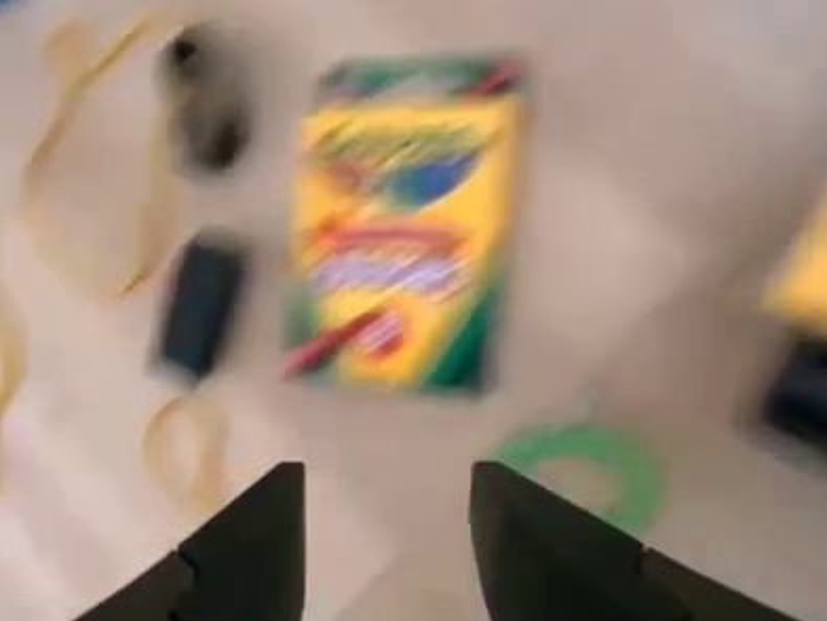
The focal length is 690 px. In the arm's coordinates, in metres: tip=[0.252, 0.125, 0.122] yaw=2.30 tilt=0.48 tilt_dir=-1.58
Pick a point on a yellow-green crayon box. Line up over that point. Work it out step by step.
Yellow-green crayon box: at (408, 161)
Where the gripper would land: (506, 414)
Error right in the picture ≈ -0.032 m
Error up in the picture ≈ 0.087 m
Picture right, in the arm's axes = (cos(yaw), sin(yaw)) = (cos(2.30), sin(2.30)) = (-0.666, 0.746)
Picture up, in the arm's axes = (-sin(yaw), cos(yaw)) = (-0.746, -0.666)
Move = error right × picture right + error up × picture up = -0.032 × (-0.666, 0.746) + 0.087 × (-0.746, -0.666) = (-0.044, -0.082) m
New position = tip + move = (0.252, 0.125) + (-0.044, -0.082) = (0.208, 0.043) m
Distance to move = √((-0.044)² + (-0.082)²) = 0.093 m
Already lined up (within 0.02 m)? 0.093 ≥ 0.02, so no
